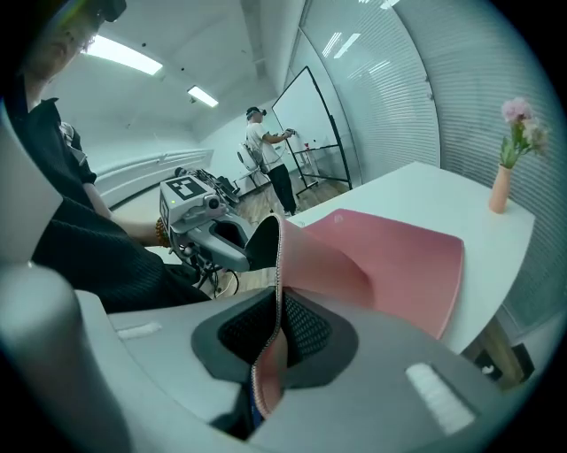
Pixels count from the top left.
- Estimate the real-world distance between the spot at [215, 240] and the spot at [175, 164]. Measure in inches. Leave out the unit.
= 177.4
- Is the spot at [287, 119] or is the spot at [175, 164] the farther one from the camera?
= spot at [175, 164]
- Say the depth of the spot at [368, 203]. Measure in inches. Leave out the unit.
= 16.6
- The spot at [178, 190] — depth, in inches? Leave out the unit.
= 6.6
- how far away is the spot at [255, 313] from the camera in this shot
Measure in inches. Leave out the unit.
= 3.0
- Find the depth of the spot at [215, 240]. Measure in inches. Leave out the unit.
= 6.1
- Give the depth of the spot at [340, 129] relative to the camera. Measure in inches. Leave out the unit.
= 54.4
